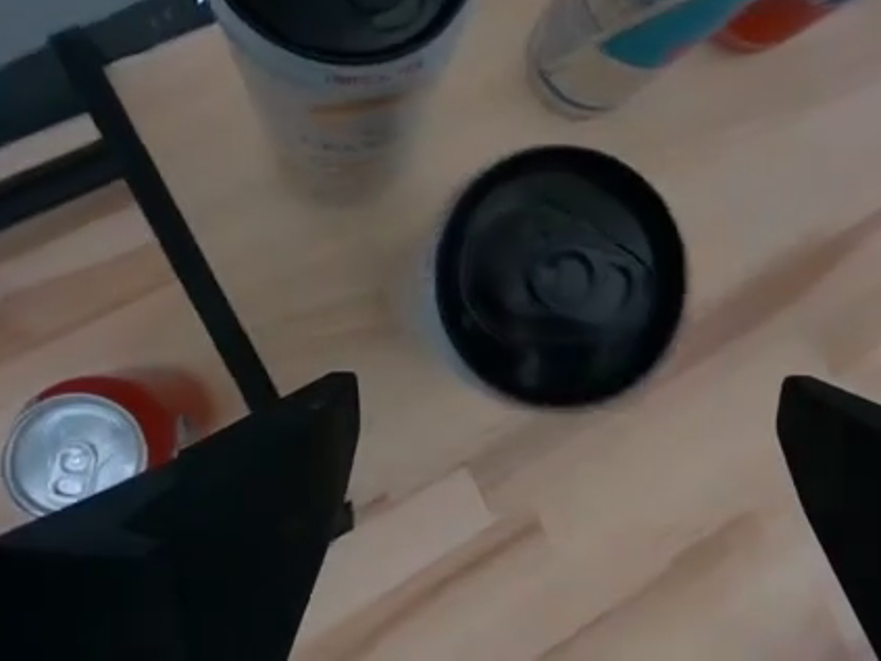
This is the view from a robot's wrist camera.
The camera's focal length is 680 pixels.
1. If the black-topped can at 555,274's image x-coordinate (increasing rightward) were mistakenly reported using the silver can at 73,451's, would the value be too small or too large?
too small
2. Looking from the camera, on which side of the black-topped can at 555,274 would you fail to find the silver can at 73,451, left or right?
right
